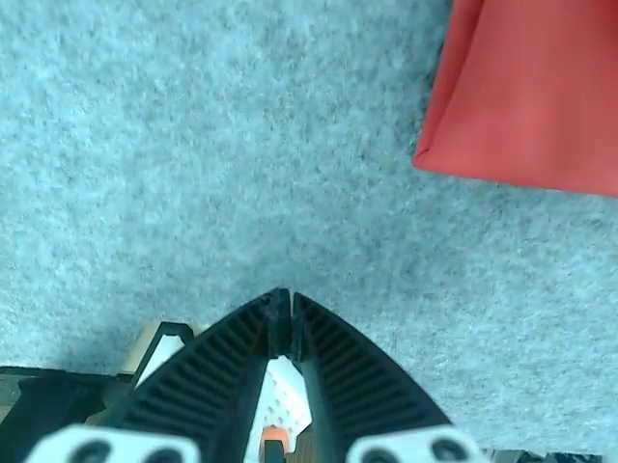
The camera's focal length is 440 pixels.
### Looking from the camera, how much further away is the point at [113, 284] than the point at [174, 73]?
6.5cm.

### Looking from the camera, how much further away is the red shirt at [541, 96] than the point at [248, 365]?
4.8cm.

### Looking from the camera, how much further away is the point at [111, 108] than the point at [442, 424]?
10.2cm.

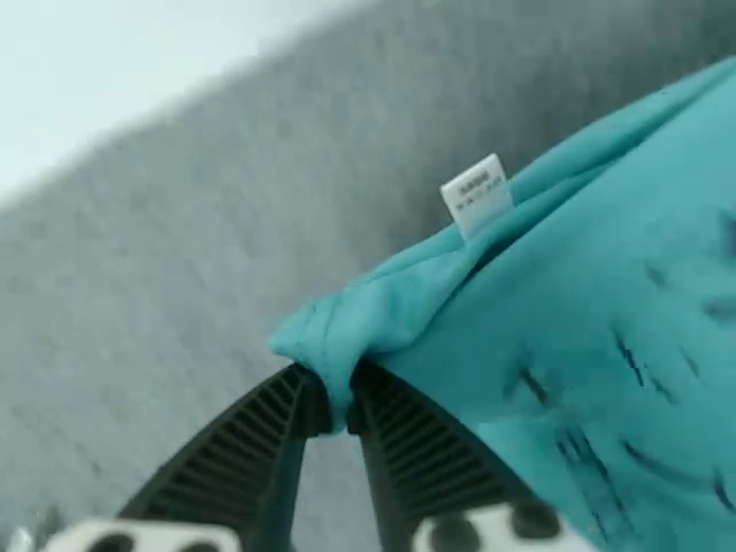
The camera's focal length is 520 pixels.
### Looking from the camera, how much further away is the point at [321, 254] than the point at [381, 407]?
11.8cm.

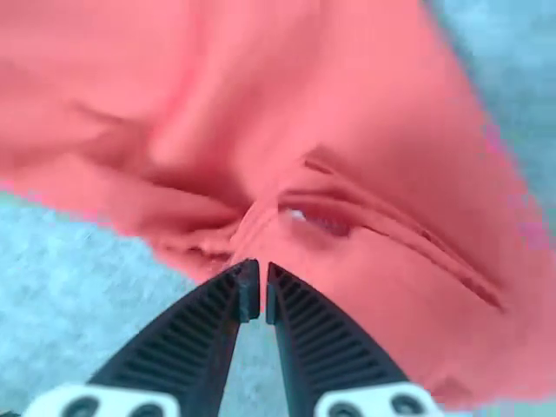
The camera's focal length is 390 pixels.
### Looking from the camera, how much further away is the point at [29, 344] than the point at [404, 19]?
7.2cm.

